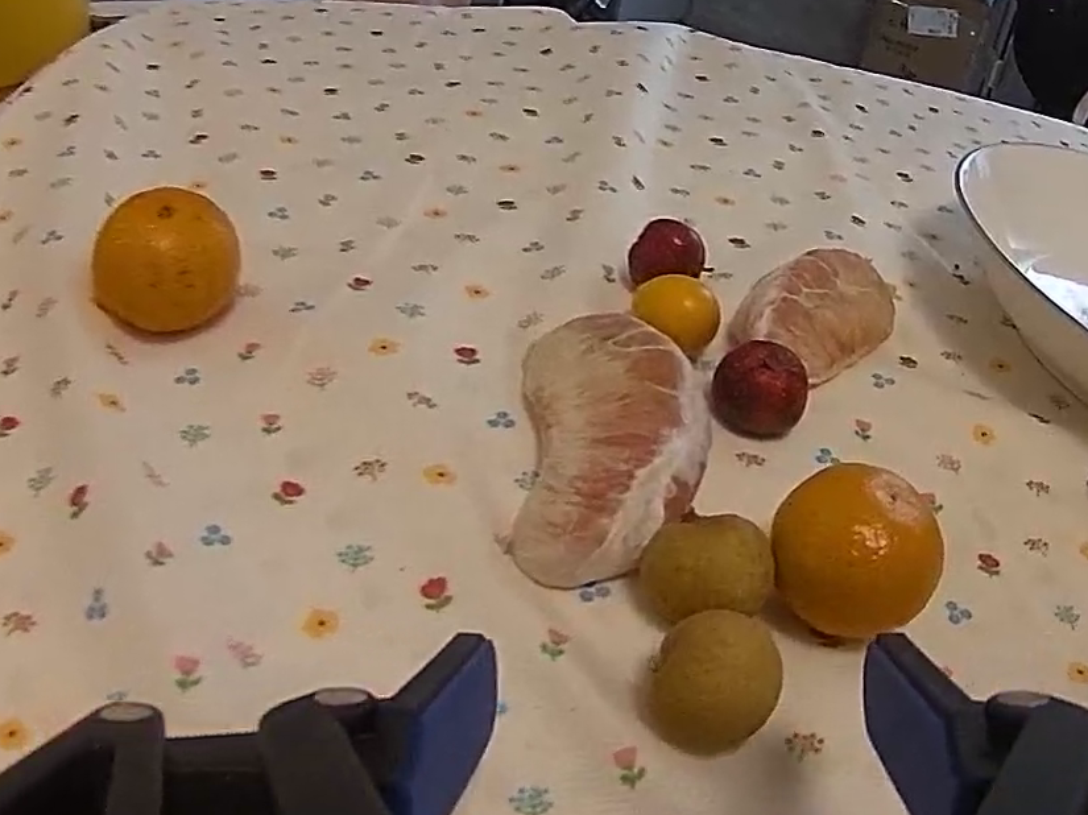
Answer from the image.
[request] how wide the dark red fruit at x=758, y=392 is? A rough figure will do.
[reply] 27 mm
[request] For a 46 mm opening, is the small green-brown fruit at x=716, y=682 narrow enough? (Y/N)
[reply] Y
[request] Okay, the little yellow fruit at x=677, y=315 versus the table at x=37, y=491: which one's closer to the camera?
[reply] the table
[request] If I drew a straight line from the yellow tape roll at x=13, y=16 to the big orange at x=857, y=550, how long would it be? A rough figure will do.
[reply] 430 mm
